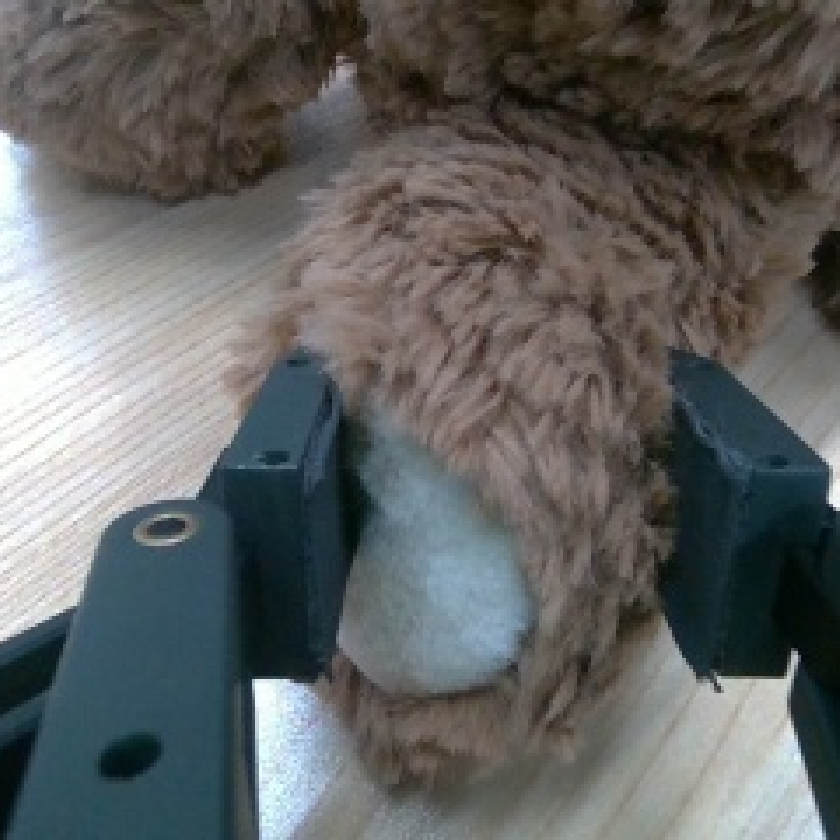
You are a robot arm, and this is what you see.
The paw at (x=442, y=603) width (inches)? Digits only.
0.8
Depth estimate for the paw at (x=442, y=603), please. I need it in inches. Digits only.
3.3
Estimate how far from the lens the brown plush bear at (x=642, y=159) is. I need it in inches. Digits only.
4.1
